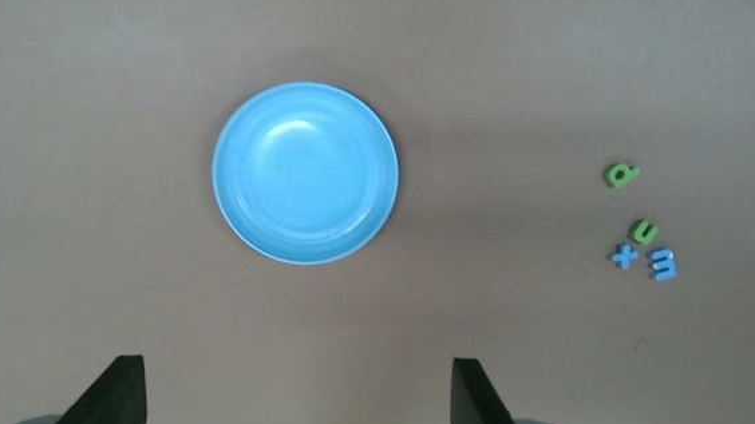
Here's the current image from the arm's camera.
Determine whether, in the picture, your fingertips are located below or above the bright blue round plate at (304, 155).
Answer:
below
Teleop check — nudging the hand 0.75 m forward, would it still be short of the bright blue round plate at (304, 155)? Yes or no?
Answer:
no
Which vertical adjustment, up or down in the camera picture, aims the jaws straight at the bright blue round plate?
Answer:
up
